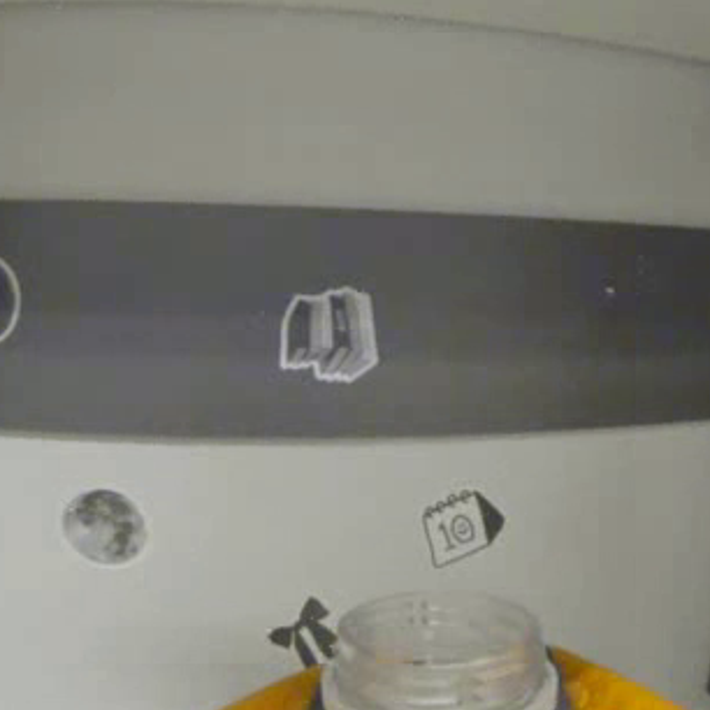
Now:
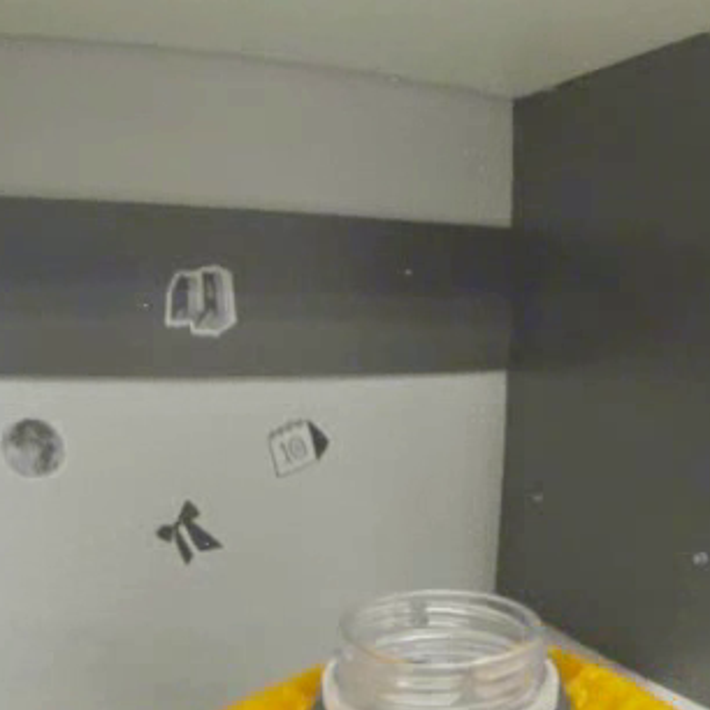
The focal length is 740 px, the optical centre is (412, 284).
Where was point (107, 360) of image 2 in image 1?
[203, 413]
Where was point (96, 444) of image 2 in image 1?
[188, 522]
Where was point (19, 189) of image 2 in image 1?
[83, 191]
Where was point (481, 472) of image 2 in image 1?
[705, 556]
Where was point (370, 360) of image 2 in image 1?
[561, 411]
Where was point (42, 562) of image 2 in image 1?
[119, 669]
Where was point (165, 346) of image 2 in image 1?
[280, 395]
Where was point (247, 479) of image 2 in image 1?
[392, 569]
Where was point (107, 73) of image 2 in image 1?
[195, 42]
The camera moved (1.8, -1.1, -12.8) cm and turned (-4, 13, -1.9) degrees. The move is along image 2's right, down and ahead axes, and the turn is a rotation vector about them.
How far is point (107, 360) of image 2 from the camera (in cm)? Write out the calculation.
Match in image 1: (203, 413)
Lens distortion: too large to triangulate
Depth by eye ≈ 42.8 cm
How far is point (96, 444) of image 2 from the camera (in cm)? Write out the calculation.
Match in image 1: (188, 522)
Lens distortion: too large to triangulate
Depth by eye ≈ 42.4 cm
